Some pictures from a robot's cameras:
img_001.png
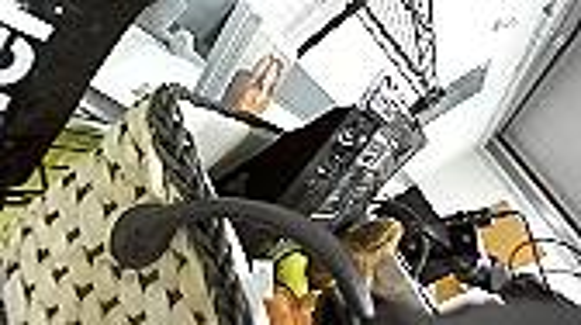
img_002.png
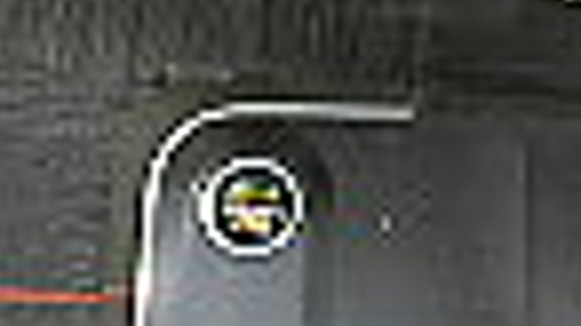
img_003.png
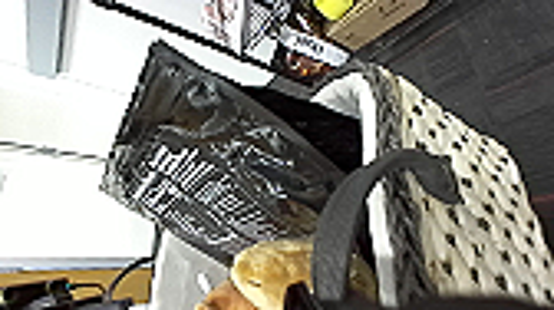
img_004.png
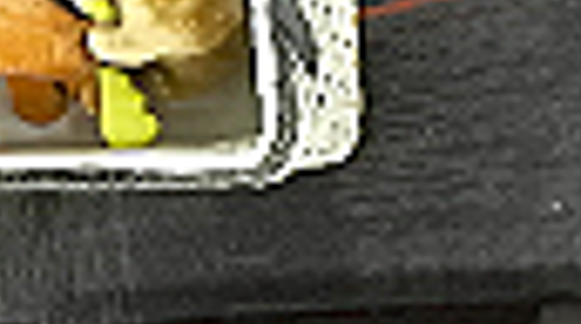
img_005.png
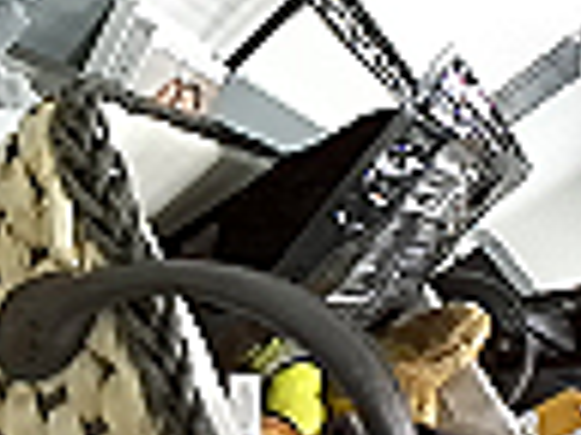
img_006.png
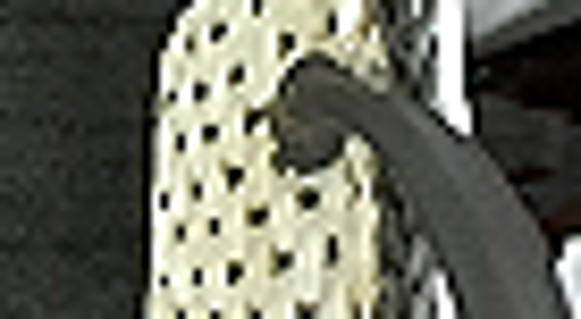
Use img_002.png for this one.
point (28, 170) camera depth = 2 feet.
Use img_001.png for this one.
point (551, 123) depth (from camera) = 9 feet.
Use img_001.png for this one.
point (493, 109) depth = 8 feet.
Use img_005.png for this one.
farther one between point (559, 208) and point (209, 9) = Point (559, 208).
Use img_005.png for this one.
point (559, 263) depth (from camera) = 13 feet.
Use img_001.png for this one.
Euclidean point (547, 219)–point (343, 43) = 12 feet.
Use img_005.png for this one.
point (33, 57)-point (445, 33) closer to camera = Point (33, 57).
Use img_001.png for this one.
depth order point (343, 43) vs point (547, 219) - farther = Point (547, 219).
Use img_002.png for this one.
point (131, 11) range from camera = 2 feet.
